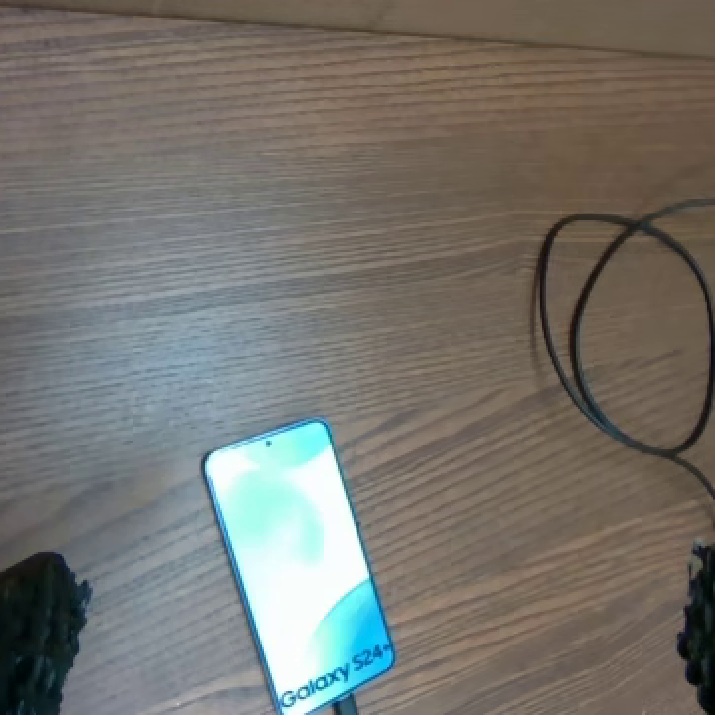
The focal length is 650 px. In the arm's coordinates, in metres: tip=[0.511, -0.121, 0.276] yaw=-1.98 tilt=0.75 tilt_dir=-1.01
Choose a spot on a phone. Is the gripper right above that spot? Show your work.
Phone: pixel (275, 477)
Spot straight below the gripper: (140, 485)
Gap right in the picture ≈ 0.070 m
Gap up in the picture ≈ 0.004 m
Picture right, in the arm's axes = (cos(yaw), sin(yaw)) = (cos(-1.98), sin(-1.98)) = (-0.398, -0.917)
Picture up, in the arm's axes = (-sin(yaw), cos(yaw)) = (0.917, -0.398)
Move = gap right × picture right + gap up × picture up = 0.070 × (-0.398, -0.917) + 0.004 × (0.917, -0.398) = (-0.024, -0.066) m
New position = tip + move = (0.511, -0.121) + (-0.024, -0.066) = (0.487, -0.187) m
Distance to move = √((-0.024)² + (-0.066)²) = 0.070 m
Lined up (within 0.02 m)? 0.070 ≥ 0.02, so no
